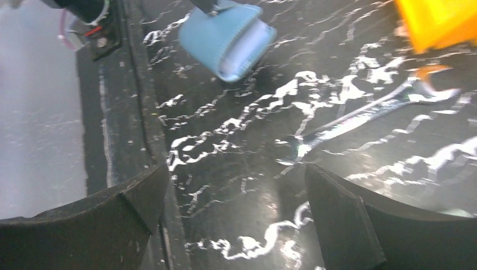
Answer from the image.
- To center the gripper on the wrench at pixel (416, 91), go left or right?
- right
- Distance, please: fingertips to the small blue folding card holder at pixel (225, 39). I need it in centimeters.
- 13.3 cm
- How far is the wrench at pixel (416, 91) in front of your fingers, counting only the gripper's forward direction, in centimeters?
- 10.2 cm
